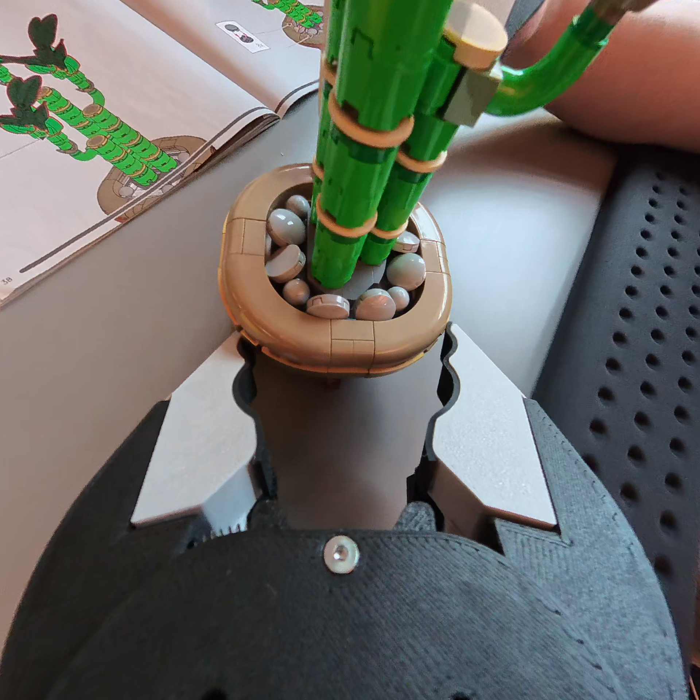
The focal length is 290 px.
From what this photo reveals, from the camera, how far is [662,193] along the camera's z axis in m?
0.249

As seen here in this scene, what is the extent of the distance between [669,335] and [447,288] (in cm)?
17.9

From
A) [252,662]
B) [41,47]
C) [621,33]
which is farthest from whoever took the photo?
[621,33]

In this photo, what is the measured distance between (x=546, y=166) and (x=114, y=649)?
1.192ft

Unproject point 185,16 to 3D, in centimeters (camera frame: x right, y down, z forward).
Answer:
(-11.7, -23.8, 20.9)

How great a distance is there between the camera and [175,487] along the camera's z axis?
6.5cm

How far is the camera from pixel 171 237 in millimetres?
161

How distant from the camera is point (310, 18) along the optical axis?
254 mm

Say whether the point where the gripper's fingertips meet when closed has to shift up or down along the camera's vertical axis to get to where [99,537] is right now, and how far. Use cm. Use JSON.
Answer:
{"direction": "down", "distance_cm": 5.0}

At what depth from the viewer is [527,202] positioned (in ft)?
0.778

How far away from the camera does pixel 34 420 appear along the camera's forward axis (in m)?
0.121

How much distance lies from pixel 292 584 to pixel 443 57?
0.099 meters

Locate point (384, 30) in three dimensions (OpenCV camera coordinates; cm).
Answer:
(0.5, -5.0, 4.6)

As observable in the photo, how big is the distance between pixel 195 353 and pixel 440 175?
21.5cm

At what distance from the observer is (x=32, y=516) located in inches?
4.39

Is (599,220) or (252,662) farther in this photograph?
(599,220)

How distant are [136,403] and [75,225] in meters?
0.100

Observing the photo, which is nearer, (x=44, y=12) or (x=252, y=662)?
(x=252, y=662)

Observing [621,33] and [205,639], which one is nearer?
[205,639]

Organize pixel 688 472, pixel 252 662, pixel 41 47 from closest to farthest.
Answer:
pixel 252 662 → pixel 688 472 → pixel 41 47

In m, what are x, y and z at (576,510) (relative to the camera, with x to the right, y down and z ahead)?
(0.046, 0.033, 0.060)

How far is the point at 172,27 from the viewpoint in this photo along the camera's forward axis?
209 mm

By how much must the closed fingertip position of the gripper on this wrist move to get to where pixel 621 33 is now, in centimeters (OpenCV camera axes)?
(20.1, -22.0, 6.5)

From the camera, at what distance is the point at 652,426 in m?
0.162

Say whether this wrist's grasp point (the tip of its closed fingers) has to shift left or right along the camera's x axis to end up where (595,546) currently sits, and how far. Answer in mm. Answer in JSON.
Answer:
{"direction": "right", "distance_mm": 46}

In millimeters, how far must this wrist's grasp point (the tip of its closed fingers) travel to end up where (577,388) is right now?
132
